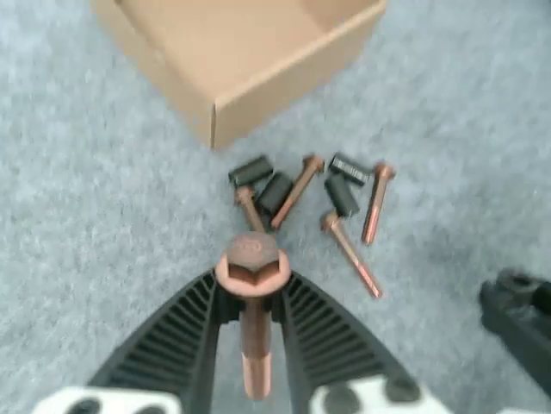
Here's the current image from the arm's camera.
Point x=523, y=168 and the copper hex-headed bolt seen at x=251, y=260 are 39 cm apart.
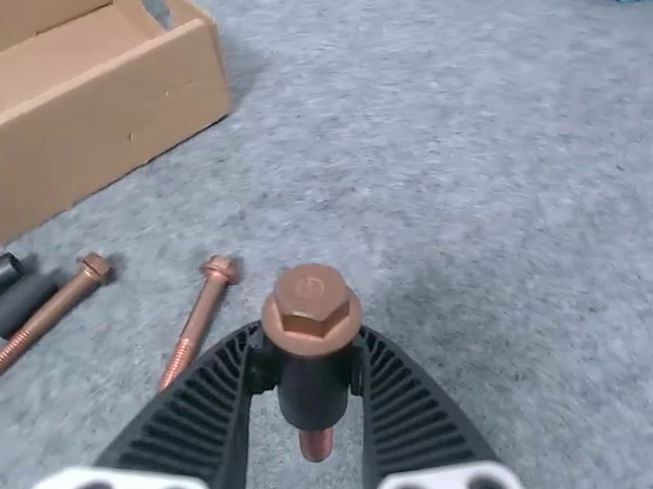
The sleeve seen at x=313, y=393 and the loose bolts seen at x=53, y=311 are 18 cm apart.
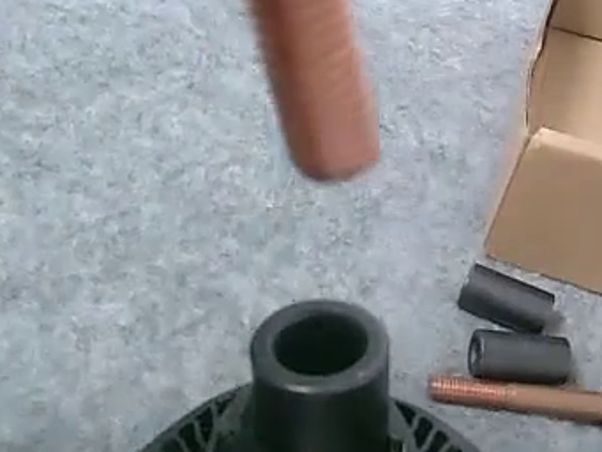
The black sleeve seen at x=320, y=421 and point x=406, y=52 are 33 cm apart.
